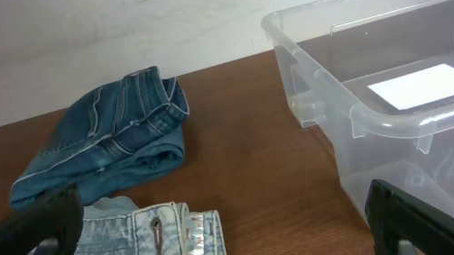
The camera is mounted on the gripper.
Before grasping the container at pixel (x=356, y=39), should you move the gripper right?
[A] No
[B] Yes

B

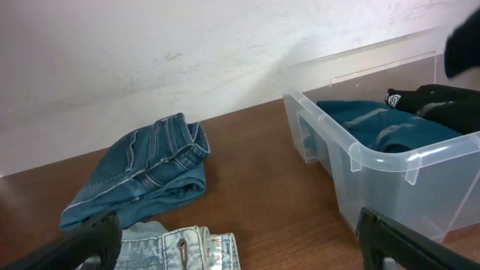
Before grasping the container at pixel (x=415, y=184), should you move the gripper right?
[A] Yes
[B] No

A

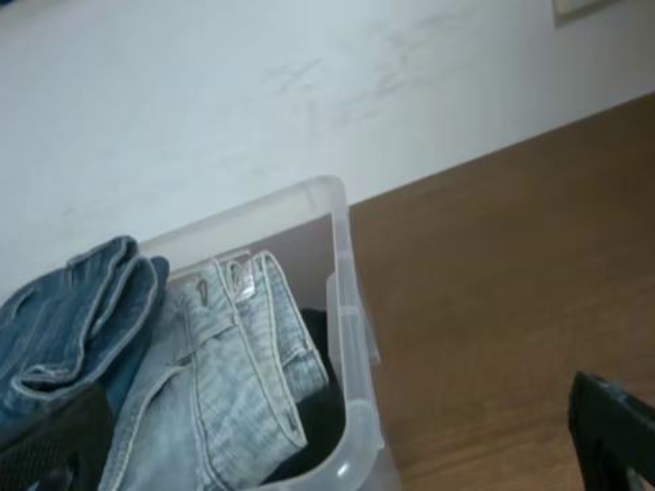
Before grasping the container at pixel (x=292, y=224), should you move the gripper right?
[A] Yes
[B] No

B

